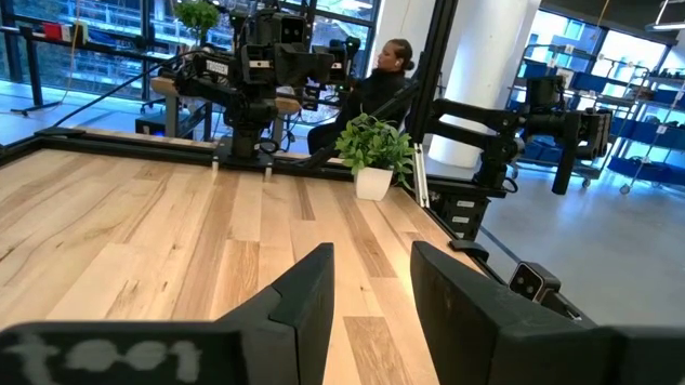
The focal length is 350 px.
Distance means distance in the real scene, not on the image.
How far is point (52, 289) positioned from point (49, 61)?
423.8 centimetres

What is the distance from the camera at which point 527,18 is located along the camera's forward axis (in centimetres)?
364.9

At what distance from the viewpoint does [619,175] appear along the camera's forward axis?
4.464 metres

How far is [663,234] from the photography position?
3.516 m

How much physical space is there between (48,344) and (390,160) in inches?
26.87

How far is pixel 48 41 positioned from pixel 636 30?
624.1 centimetres

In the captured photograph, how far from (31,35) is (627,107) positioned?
641.0 centimetres

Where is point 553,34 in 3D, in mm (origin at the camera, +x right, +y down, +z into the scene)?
(2470, -1855, 4072)

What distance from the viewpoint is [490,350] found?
6.1 cm

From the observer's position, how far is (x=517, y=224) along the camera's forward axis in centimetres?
305.9

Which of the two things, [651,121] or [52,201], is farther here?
[651,121]

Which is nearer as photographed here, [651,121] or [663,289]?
[663,289]

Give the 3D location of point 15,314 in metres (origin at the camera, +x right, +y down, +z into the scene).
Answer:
(-0.278, 0.104, 0.295)

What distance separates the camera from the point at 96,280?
13.80 inches

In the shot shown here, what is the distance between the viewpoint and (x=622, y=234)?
329.9cm

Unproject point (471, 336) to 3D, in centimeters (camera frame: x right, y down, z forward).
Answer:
(2.5, 2.8, 6.8)

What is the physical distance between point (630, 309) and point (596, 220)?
69.81 inches

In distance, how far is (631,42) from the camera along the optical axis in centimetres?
404.6

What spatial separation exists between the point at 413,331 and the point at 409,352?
0.105 ft

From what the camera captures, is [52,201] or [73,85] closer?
[52,201]

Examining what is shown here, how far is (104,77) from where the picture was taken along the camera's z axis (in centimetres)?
351.0

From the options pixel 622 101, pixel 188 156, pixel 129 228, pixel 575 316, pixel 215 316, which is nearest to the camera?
pixel 215 316

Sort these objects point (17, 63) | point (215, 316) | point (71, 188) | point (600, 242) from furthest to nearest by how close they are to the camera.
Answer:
point (17, 63), point (600, 242), point (71, 188), point (215, 316)
